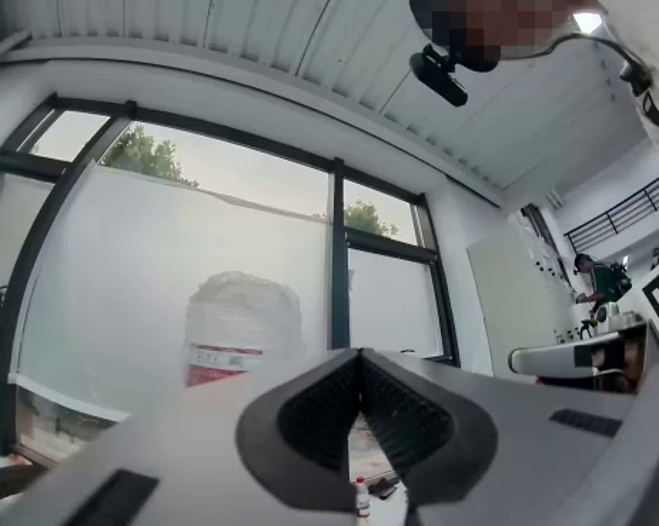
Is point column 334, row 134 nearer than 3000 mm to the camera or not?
yes
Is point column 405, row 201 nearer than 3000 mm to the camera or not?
yes
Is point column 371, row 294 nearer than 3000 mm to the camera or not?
yes
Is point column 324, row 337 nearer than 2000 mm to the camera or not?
yes
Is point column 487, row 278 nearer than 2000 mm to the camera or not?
yes
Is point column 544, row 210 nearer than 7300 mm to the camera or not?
yes
